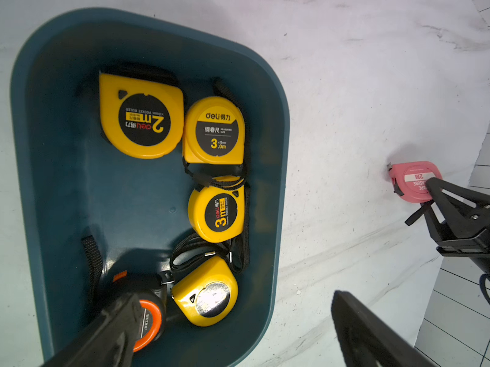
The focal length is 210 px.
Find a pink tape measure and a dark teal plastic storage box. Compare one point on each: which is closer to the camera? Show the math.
Pink tape measure: at (408, 175), depth ≈ 28.8 cm
Dark teal plastic storage box: at (88, 189), depth ≈ 16.7 cm
Depths: 16.7 < 28.8
Answer: dark teal plastic storage box
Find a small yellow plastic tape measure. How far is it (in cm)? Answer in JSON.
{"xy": [141, 106], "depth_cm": 15.0}
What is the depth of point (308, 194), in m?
0.27
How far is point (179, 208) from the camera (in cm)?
20.3
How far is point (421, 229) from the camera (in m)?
0.43
